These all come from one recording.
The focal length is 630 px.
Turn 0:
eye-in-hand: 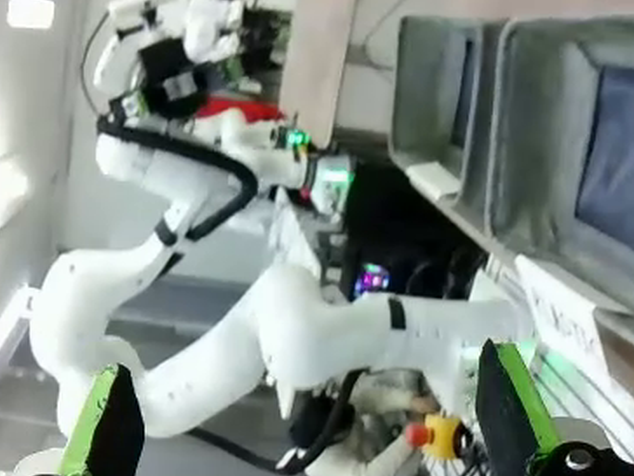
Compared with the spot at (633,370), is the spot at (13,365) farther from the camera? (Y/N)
Y.
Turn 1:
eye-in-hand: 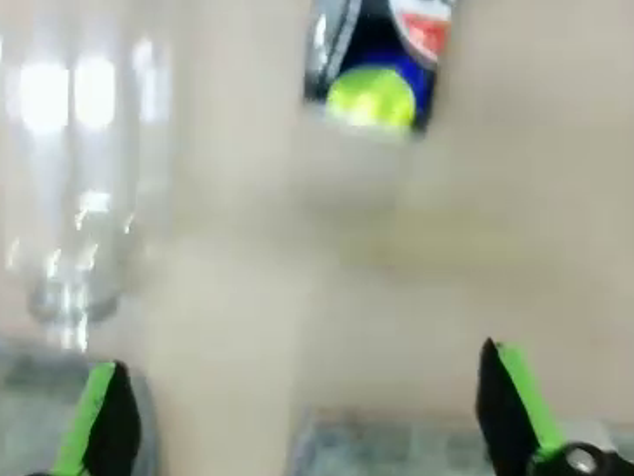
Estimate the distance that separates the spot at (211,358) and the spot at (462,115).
Approx. 17 centimeters.
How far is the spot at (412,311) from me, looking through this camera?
Approx. 29 centimeters.
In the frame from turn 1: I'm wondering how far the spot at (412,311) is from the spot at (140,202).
Approx. 14 centimeters.
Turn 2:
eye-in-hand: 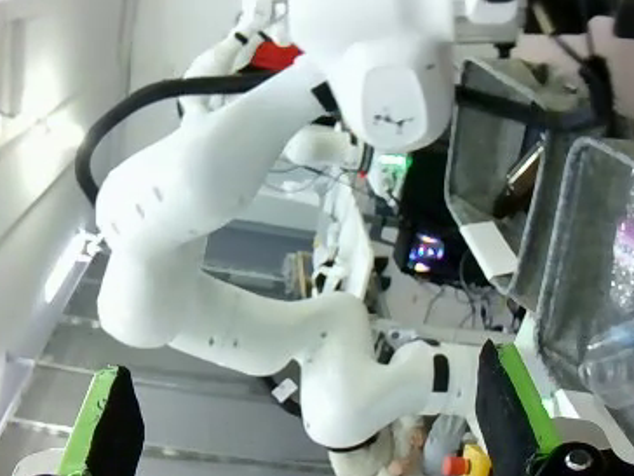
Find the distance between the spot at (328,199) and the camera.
Approx. 278 centimeters.
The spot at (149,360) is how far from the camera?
Approx. 439 centimeters.
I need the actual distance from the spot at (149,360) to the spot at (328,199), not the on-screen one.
Approx. 229 centimeters.
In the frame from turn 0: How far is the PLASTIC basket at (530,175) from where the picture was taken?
Approx. 61 centimeters.
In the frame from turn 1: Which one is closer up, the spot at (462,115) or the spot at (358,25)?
The spot at (358,25).
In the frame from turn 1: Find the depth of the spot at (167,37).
Approx. 27 centimeters.
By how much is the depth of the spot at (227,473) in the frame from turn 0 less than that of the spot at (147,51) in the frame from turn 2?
156 centimeters.
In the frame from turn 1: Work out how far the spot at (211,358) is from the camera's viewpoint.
Approx. 31 centimeters.
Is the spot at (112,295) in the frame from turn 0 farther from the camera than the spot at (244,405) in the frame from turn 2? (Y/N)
N.
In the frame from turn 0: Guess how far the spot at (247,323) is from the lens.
Approx. 89 centimeters.
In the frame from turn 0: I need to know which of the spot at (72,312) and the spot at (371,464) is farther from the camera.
The spot at (371,464).
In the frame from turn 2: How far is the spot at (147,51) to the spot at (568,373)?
Approx. 555 centimeters.
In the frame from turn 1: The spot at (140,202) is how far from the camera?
Approx. 29 centimeters.
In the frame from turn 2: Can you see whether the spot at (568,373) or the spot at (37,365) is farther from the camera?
The spot at (37,365).
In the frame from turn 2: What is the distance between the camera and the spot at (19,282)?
Approx. 372 centimeters.
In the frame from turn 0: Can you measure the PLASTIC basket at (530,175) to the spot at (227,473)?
Approx. 376 centimeters.
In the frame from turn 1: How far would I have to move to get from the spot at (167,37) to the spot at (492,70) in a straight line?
Approx. 14 centimeters.
